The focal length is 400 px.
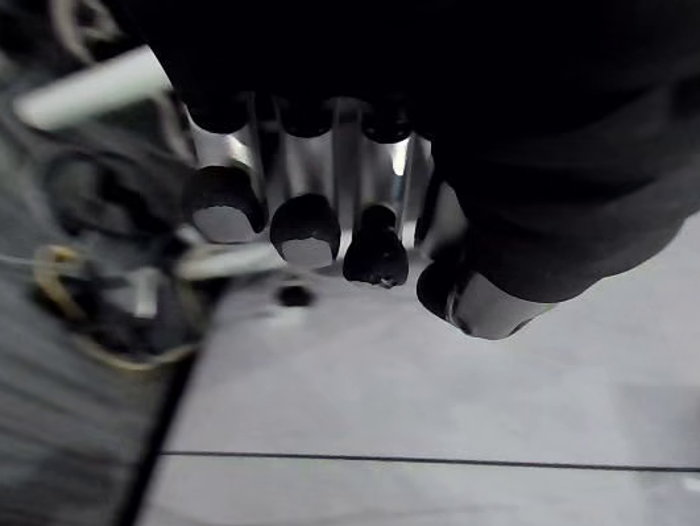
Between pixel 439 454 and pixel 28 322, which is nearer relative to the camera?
pixel 439 454

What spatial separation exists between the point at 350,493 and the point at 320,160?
0.59 m

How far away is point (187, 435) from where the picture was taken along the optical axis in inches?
28.39

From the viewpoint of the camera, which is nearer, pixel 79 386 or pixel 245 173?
pixel 245 173

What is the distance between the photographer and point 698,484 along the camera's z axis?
1.486 ft

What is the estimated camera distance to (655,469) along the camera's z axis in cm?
47.9

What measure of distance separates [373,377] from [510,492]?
268 millimetres

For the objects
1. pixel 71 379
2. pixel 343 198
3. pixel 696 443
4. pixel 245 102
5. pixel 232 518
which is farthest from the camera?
pixel 71 379

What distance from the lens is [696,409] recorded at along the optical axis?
508mm

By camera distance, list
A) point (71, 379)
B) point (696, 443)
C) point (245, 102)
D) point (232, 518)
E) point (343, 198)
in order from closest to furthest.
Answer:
point (245, 102), point (343, 198), point (696, 443), point (232, 518), point (71, 379)

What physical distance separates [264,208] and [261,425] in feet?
2.17

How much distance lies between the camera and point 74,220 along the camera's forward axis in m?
0.76

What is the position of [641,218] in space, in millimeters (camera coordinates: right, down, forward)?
(45, -7, 61)

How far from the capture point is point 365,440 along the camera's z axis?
2.004 ft

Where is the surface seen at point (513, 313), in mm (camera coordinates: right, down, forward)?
(39, 12, 93)

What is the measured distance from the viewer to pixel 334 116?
101mm

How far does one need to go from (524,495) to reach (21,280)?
0.85 metres

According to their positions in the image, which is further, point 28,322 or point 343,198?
point 28,322

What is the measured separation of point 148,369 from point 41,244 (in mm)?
307

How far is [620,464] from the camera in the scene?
1.615ft

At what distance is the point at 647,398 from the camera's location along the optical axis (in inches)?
21.02

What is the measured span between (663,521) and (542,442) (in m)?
0.15

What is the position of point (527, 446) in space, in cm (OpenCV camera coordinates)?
(25.2, 25.9, 53.8)
